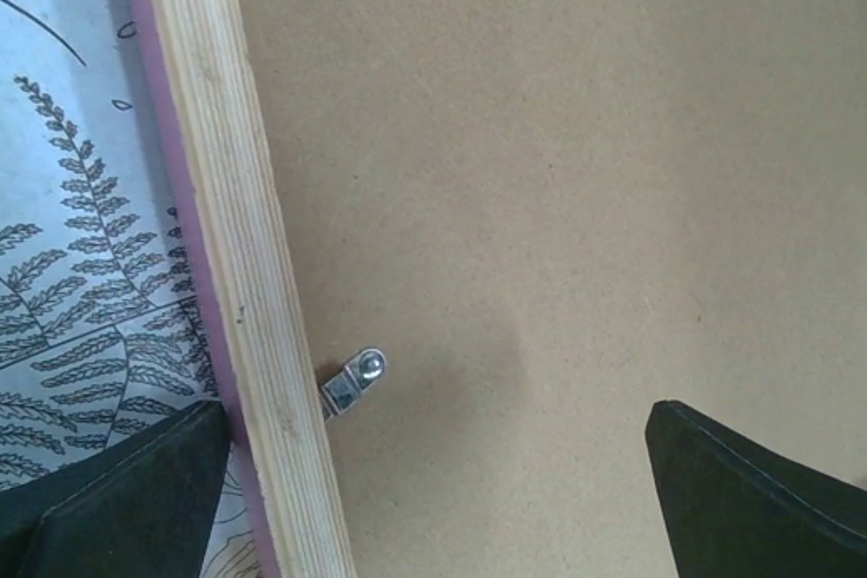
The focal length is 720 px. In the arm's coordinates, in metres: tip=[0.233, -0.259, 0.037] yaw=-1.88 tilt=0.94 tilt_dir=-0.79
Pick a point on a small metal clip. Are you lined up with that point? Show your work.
Small metal clip: at (353, 378)
Spot straight below the gripper: (390, 391)
Error right in the picture ≈ -0.009 m
Error up in the picture ≈ 0.003 m
Picture right, in the arm's axes = (cos(yaw), sin(yaw)) = (cos(-1.88), sin(-1.88)) = (-0.304, -0.953)
Picture up, in the arm's axes = (-sin(yaw), cos(yaw)) = (0.953, -0.304)
Move = error right × picture right + error up × picture up = -0.009 × (-0.304, -0.953) + 0.003 × (0.953, -0.304) = (0.006, 0.008) m
New position = tip + move = (0.233, -0.259) + (0.006, 0.008) = (0.239, -0.251) m
Length of the move = √(0.006² + 0.008²) = 0.010 m
Lined up (within 0.02 m)? 0.010 < 0.02, so yes
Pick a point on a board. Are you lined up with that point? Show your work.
Board: at (610, 161)
Spot straight below the gripper: (390, 391)
Error right in the picture ≈ 0.065 m
Error up in the picture ≈ 0.057 m
Picture right, in the arm's axes = (cos(yaw), sin(yaw)) = (cos(-1.88), sin(-1.88)) = (-0.304, -0.953)
Picture up, in the arm's axes = (-sin(yaw), cos(yaw)) = (0.953, -0.304)
Move = error right × picture right + error up × picture up = 0.065 × (-0.304, -0.953) + 0.057 × (0.953, -0.304) = (0.035, -0.079) m
New position = tip + move = (0.233, -0.259) + (0.035, -0.079) = (0.268, -0.338) m
Length of the move = √(0.035² + (-0.079)²) = 0.086 m
Lined up (within 0.02 m)? 0.086 ≥ 0.02, so no
